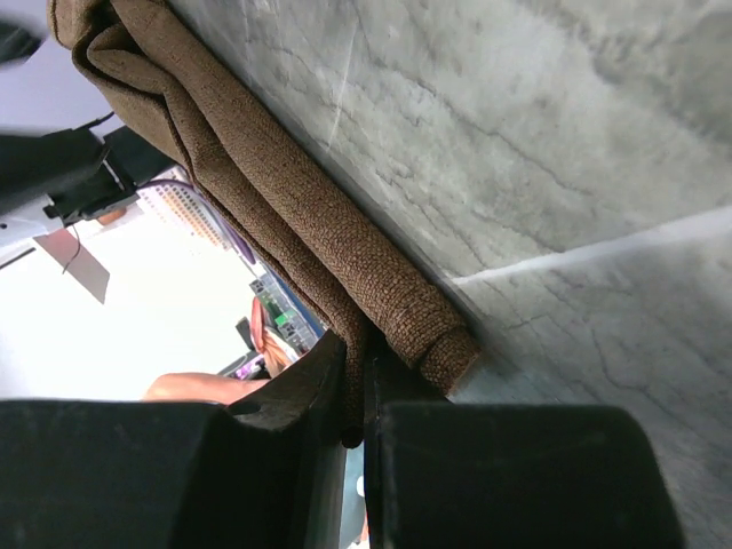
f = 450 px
Input: The surface at column 206, row 109: how much farther than the surface at column 348, row 251?
Output: 30 mm
Input: Judge whether the surface at column 190, row 311 lies more than 1000 mm away from the camera. True or false?
Output: True
Input: Where along the depth axis is the surface at column 122, row 275, counting from the camera?
Output: 2495 mm
